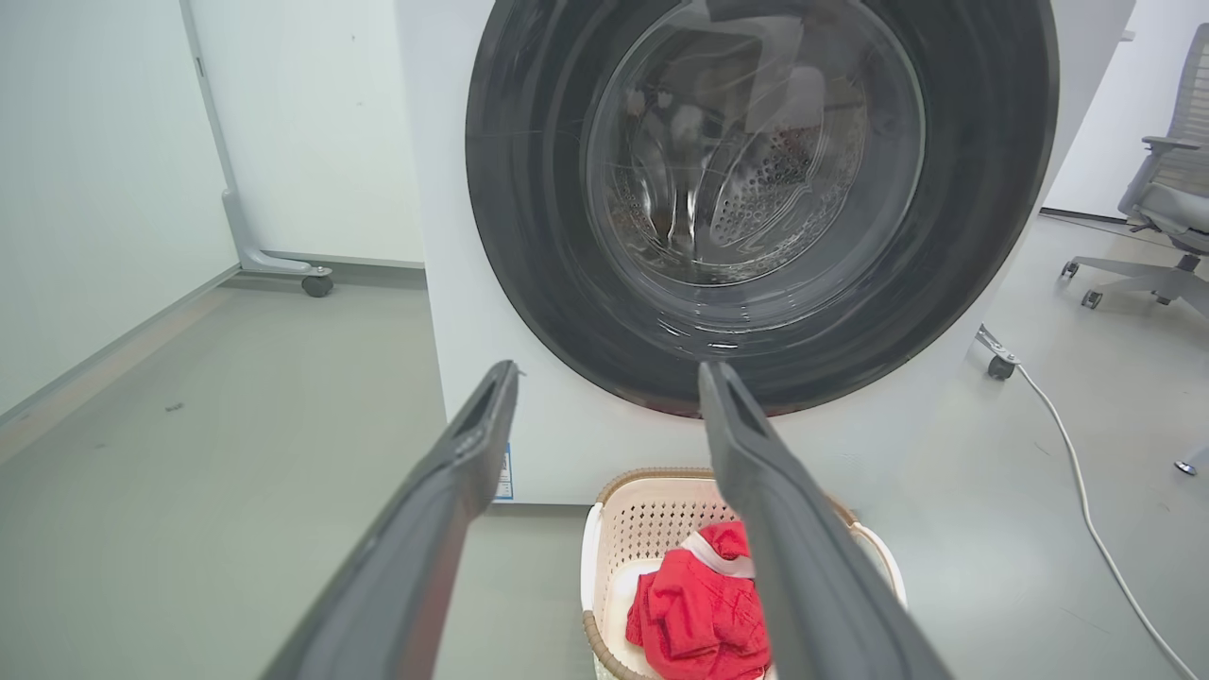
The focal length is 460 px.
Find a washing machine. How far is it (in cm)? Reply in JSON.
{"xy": [737, 178], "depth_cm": 44.9}
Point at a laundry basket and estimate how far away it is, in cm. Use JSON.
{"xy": [661, 501], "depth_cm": 55.7}
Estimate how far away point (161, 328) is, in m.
0.997
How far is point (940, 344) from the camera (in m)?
0.509
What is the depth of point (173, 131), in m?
0.913
